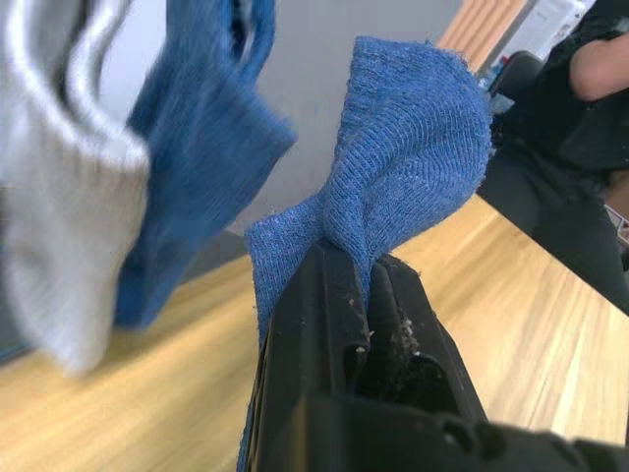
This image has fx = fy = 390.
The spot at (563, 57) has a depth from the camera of 90 centimeters.
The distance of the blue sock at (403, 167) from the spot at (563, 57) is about 107 centimeters.
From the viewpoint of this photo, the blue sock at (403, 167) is 9 centimeters away.
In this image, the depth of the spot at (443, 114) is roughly 9 centimeters.
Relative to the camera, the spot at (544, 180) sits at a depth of 95 centimeters.
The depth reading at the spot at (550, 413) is 34 centimeters.
